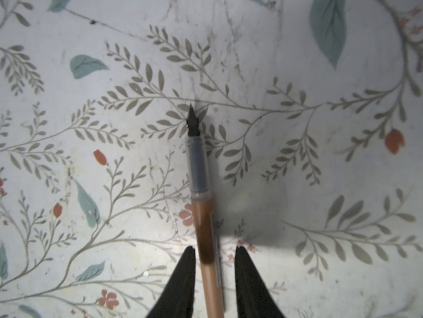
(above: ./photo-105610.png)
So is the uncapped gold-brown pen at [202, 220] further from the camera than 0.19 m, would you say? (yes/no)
no
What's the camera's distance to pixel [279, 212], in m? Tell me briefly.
It's roughly 0.096 m from the lens.
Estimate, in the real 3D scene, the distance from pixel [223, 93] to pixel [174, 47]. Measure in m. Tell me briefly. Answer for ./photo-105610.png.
They're about 0.033 m apart.
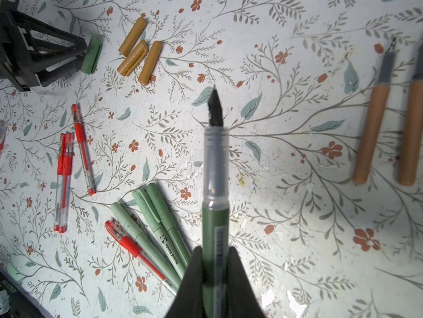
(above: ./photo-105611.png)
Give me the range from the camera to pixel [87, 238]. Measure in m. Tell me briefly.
Roughly 0.274 m.
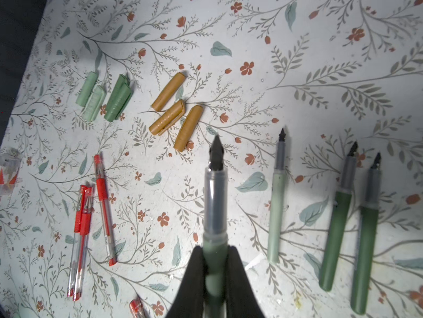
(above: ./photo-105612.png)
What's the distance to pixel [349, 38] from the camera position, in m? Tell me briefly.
Close to 0.170 m.
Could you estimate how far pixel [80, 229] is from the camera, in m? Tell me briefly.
I'd say 0.273 m.
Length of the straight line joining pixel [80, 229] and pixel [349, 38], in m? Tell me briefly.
Close to 0.406 m.
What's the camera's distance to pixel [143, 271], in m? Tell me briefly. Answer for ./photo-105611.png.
Around 0.232 m.
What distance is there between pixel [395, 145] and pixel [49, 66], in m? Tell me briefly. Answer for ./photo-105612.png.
Best guess: 0.568 m.
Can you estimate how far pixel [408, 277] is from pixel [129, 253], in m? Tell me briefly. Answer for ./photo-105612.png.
It's about 0.289 m.
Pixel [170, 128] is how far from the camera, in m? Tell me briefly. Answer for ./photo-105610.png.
Maybe 0.098 m.
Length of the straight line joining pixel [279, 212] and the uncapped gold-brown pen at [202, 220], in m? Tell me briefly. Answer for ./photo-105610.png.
About 0.042 m apart.
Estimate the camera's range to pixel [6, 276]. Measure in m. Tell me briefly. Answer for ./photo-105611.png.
About 0.342 m.
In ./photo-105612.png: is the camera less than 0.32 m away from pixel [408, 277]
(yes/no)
yes
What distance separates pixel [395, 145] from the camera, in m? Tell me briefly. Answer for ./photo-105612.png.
It's roughly 0.148 m from the lens.
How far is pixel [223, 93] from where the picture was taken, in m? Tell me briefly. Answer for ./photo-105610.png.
0.090 m from the camera.
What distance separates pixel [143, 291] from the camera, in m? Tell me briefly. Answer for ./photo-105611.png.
That's 0.229 m.
